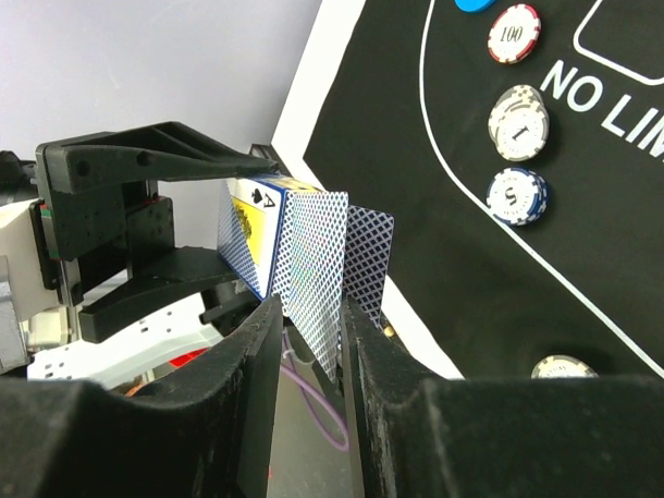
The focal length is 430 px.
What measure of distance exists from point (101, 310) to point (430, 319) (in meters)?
0.274

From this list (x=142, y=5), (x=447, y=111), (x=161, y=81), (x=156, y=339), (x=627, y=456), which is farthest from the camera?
(x=161, y=81)

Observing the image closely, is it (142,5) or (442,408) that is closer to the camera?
(442,408)

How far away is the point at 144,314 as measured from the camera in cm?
26.9

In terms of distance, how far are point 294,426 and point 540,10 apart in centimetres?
55.4

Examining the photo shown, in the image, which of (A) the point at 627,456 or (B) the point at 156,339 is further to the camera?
(B) the point at 156,339

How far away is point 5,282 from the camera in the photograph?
0.655ft

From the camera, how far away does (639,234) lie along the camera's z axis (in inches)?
10.27

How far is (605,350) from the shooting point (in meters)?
0.277

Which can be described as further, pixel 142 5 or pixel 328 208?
pixel 142 5

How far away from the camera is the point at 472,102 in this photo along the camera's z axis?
35.7cm

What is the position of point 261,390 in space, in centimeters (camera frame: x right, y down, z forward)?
(-1.7, 3.4, 10.2)

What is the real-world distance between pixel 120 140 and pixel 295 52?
0.442 m

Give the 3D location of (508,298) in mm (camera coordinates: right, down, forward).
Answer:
(138, 38, 334)

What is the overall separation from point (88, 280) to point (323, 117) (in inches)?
14.36

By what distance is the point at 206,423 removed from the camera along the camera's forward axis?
57mm

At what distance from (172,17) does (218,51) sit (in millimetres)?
70

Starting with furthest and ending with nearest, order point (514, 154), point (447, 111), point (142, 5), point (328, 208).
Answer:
1. point (142, 5)
2. point (447, 111)
3. point (514, 154)
4. point (328, 208)

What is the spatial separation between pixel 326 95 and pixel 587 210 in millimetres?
345

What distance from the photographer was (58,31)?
18.69 inches

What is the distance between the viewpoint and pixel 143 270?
0.291 metres

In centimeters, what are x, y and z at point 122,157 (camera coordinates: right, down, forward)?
(-11.4, -5.0, 23.1)

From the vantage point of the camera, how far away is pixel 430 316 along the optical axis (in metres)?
0.399
